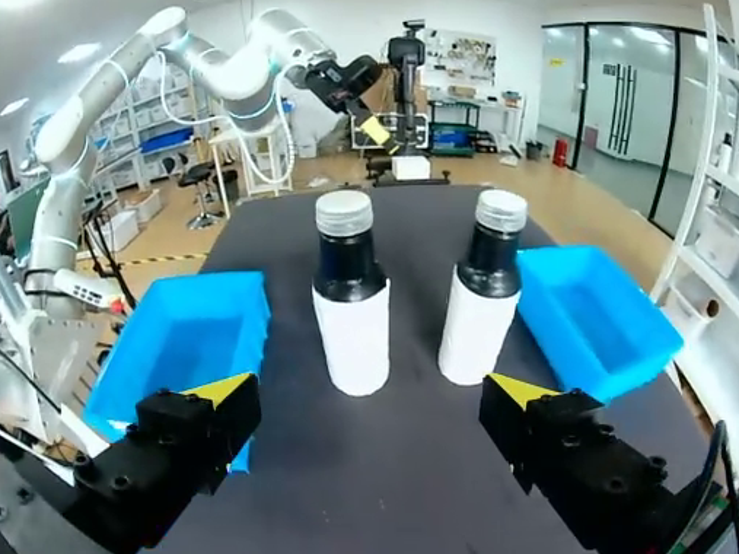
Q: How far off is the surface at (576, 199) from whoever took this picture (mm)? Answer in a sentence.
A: The depth is 2597 mm.
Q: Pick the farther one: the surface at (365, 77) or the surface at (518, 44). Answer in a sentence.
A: The surface at (518, 44) is the farther one.
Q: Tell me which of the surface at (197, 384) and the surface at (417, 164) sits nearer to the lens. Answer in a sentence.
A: That would be the surface at (197, 384).
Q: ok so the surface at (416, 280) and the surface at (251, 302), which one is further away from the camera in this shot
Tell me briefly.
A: The surface at (416, 280), I'd say.
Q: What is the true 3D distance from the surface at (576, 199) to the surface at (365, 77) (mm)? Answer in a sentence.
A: They're about 3096 mm apart.
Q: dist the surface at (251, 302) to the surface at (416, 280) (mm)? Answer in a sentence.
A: I'd say 247 mm.
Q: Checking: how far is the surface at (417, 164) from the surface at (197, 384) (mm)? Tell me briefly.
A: Around 2447 mm, point to point.
